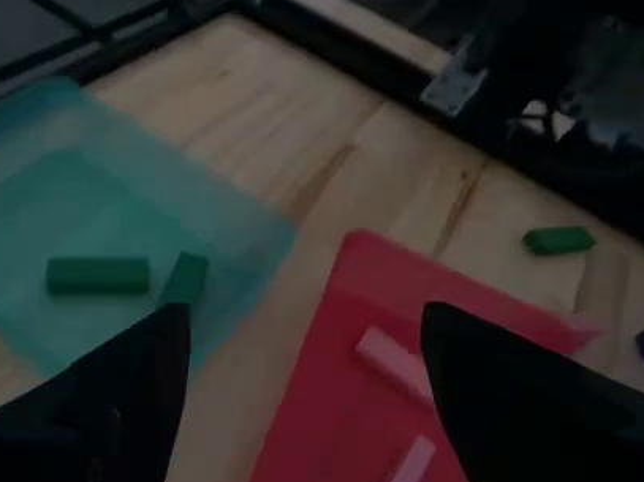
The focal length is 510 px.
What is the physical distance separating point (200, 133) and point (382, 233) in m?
0.213

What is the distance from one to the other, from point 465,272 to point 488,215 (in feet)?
0.315

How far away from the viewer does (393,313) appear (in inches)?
17.75

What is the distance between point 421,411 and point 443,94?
1.372 ft

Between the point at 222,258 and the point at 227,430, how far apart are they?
14.5cm

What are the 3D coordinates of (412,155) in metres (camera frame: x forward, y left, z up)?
(0.607, -0.102, 0.099)

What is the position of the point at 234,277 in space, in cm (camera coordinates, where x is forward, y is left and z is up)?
(42.6, 7.4, -3.1)

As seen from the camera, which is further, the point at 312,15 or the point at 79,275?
the point at 312,15

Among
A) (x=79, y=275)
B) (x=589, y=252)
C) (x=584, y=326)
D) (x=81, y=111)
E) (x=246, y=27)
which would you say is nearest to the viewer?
(x=79, y=275)

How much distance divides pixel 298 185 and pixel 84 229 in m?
0.212

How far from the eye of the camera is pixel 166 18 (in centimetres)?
61.3

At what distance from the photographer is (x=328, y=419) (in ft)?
1.228

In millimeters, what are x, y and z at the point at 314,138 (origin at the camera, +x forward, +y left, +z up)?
(573, 10, 114)

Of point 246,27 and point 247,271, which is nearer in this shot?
point 247,271

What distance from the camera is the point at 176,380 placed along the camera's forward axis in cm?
9.3

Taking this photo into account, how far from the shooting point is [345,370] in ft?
1.323

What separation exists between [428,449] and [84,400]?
1.125 feet

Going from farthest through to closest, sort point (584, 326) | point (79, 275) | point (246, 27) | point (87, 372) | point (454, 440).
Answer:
point (246, 27)
point (584, 326)
point (79, 275)
point (454, 440)
point (87, 372)

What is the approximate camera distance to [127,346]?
0.078 meters

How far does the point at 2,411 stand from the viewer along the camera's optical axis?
5.8 centimetres

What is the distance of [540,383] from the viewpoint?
0.240 feet

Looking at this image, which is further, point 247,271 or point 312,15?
point 312,15

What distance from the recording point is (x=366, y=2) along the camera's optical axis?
8.844 ft
